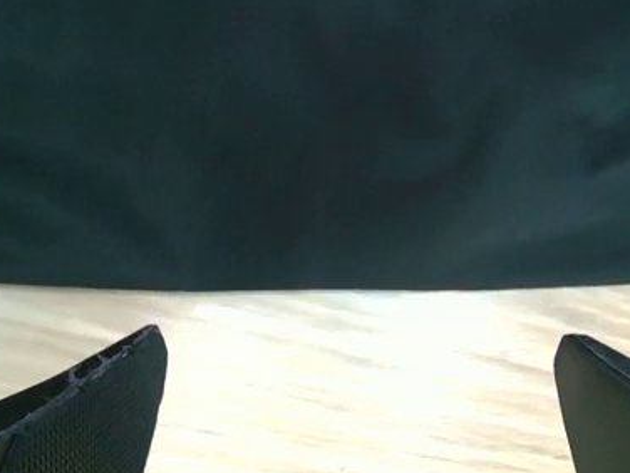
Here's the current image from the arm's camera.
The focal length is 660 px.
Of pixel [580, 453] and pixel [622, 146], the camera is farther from pixel [622, 146].
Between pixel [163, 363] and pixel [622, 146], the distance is 19.1 cm.
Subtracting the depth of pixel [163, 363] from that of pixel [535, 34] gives 7.4 cm.
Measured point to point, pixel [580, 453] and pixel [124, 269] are 15.8 cm apart.
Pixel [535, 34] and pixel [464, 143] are 4.6 cm apart.
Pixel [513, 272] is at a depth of 25.2 cm.
